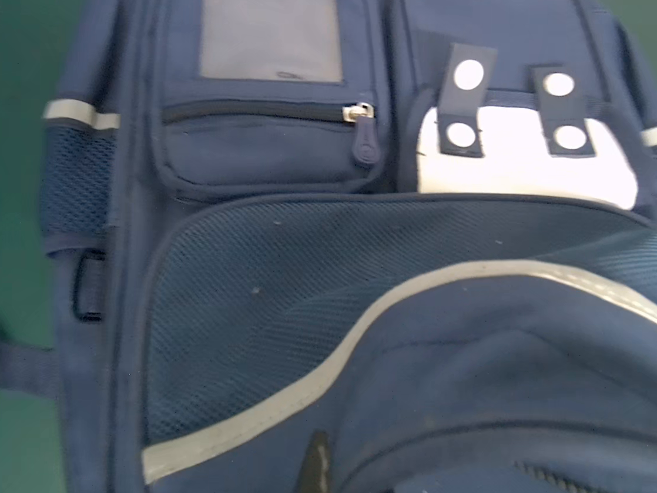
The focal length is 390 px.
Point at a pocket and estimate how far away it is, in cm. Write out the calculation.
Position in the image: (272, 81)
Endpoints: (156, 66), (383, 51)
Span in pixels = √((383 - 156)² + (66 - 51)²) = 227 px
Real span ≈ 12.4 cm
Depth = focal length · real span / span in pixels = 390 · 12.4 / 227 = 21.3 cm
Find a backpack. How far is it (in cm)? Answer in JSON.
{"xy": [291, 217], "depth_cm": 17.1}
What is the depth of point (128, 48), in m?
0.220
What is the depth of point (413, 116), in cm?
20.9
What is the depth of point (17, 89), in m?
0.253
